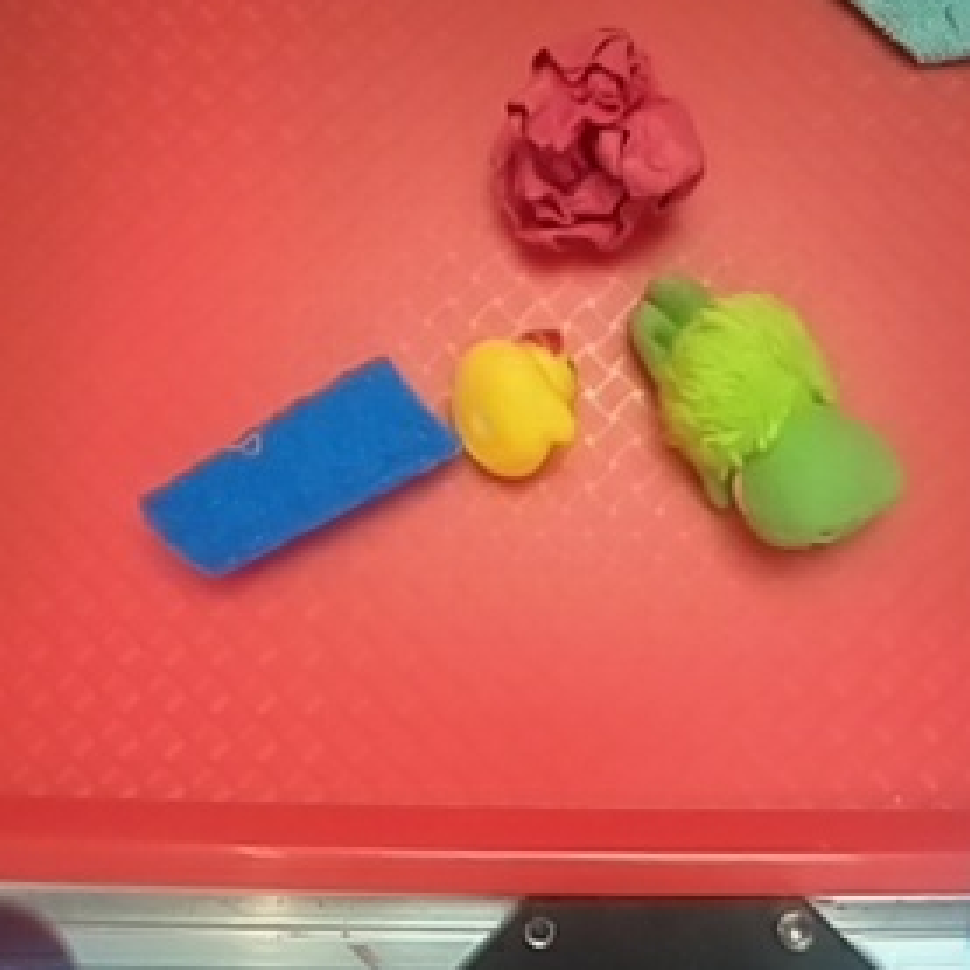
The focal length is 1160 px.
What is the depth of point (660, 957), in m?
0.272
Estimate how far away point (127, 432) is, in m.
0.291
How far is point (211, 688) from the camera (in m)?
0.287
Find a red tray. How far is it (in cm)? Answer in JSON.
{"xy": [22, 176], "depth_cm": 29.5}
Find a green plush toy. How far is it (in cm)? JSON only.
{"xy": [758, 411], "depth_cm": 26.9}
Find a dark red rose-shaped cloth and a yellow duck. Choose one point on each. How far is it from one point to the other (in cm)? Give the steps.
Dark red rose-shaped cloth: pixel (597, 141), depth: about 27.1 cm
Yellow duck: pixel (516, 404), depth: about 27.8 cm
Difference in the image plane: about 6.4 cm
Depth difference = 27.8 - 27.1 = 0.7 cm
Total distance = sqrt(difference in the image plane^2 + depth difference^2) = sqrt(6.4^2 + 0.7^2) = 6.4 cm
